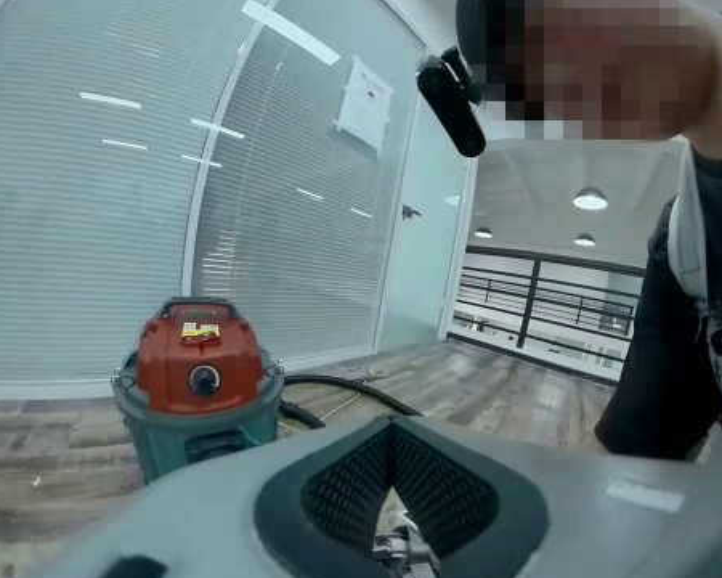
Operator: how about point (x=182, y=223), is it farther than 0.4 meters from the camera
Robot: Yes
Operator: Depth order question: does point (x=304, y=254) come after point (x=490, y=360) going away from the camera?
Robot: No
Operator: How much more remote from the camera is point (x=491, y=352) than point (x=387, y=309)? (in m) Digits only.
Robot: 0.32
